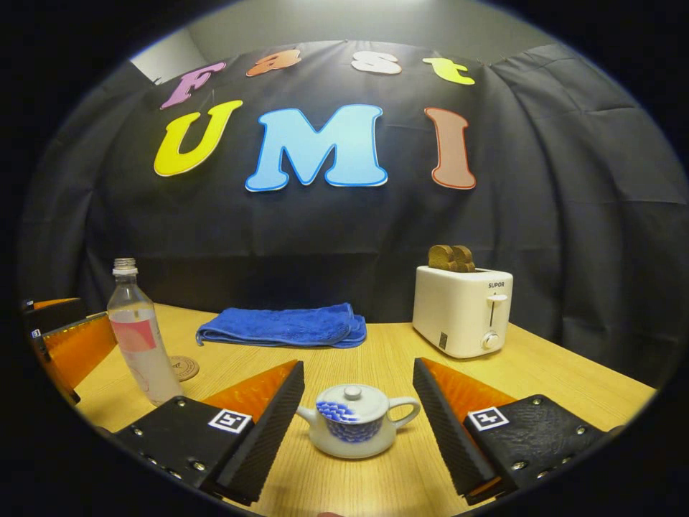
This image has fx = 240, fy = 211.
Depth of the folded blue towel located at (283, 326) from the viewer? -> 43.3 cm
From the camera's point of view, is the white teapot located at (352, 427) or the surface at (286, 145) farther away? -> the surface at (286, 145)
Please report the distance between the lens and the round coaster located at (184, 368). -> 25.8 cm
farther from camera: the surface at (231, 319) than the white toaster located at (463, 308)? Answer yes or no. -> yes
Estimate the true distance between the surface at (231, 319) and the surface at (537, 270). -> 80.0 cm
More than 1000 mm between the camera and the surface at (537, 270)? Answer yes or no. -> no
